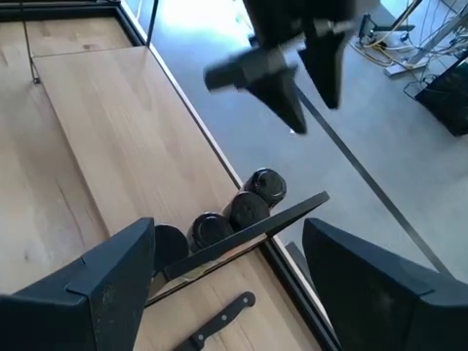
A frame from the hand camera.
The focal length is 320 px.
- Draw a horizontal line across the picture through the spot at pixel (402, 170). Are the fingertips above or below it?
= Below
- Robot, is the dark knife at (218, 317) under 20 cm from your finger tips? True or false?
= False
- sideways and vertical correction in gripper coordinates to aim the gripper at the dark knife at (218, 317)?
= Right by 1.2 cm, down by 25.5 cm
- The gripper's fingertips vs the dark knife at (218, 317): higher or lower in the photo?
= Higher
